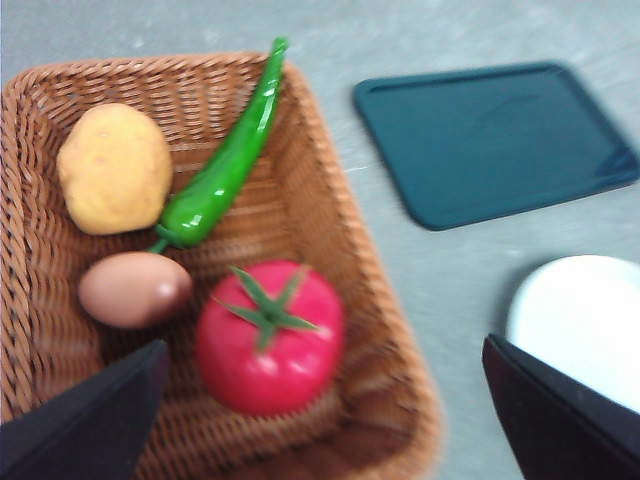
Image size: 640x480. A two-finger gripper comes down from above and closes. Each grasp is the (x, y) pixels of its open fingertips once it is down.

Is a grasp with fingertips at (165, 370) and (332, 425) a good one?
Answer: No

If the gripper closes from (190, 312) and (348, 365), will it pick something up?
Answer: Yes

